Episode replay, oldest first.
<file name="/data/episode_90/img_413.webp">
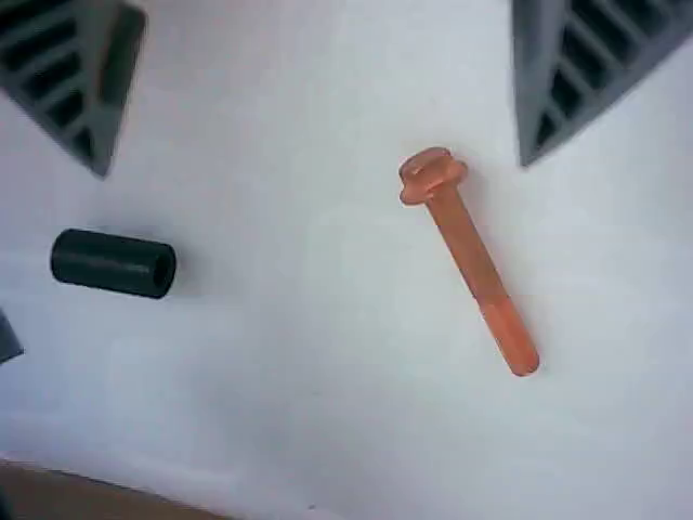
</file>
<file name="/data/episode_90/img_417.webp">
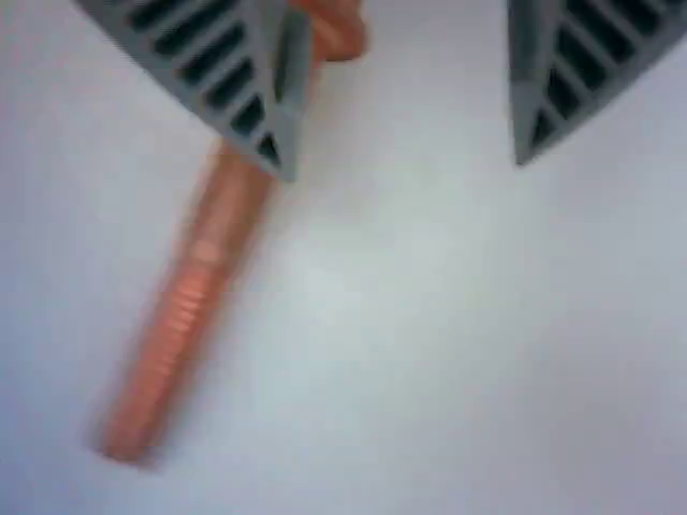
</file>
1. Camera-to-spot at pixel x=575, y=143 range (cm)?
14.5 cm.
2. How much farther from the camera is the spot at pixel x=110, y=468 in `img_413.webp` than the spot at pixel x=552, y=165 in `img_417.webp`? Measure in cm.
7.8 cm.
